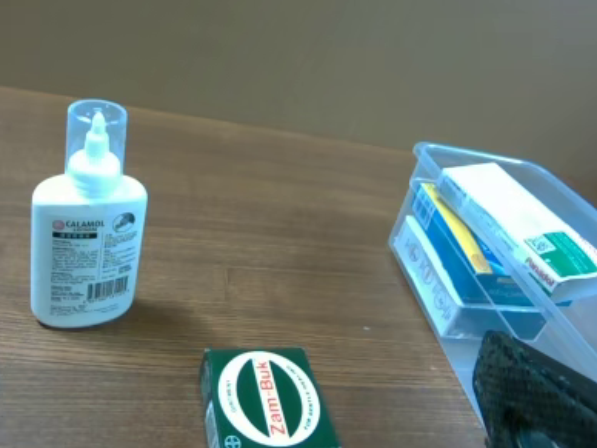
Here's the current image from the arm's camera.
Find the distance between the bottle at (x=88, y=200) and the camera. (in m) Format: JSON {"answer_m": 0.262}
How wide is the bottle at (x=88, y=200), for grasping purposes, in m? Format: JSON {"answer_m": 0.060}
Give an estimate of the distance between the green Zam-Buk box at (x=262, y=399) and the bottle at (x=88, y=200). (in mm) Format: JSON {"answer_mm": 139}
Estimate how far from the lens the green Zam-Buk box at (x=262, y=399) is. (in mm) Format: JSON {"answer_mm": 263}
